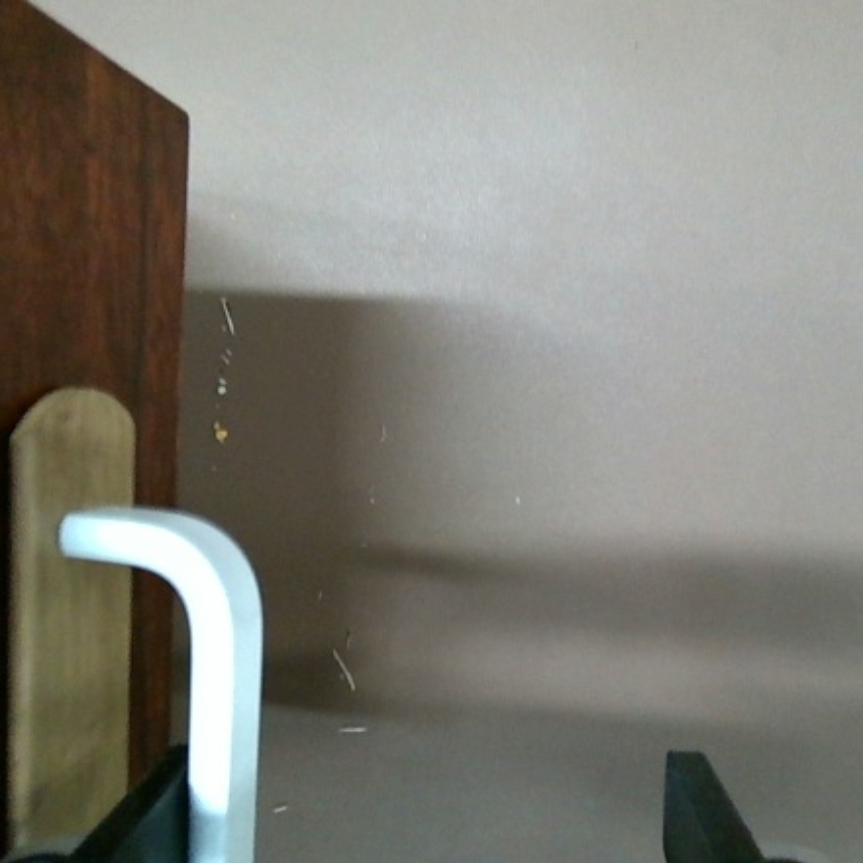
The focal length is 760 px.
<question>Is the white handle near (173, 544) inside 1.8 in of the manipulator's finger tips? Reply YES or NO.</question>
<answer>NO.</answer>
